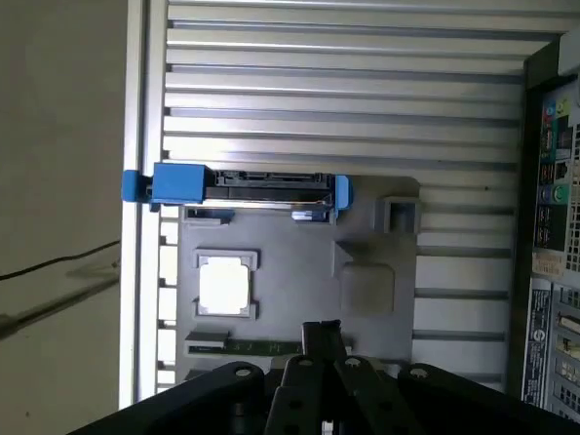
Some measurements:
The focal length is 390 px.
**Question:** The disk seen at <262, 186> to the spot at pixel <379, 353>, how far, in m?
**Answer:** 0.226 metres

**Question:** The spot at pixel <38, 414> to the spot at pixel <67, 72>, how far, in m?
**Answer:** 1.055 metres

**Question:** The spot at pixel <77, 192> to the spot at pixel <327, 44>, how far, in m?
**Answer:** 1.051 metres

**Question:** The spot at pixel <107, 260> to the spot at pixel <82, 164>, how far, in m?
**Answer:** 0.300 metres

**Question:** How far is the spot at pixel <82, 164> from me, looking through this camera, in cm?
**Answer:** 115.4 centimetres

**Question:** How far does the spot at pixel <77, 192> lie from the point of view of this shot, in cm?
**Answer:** 115.4 centimetres

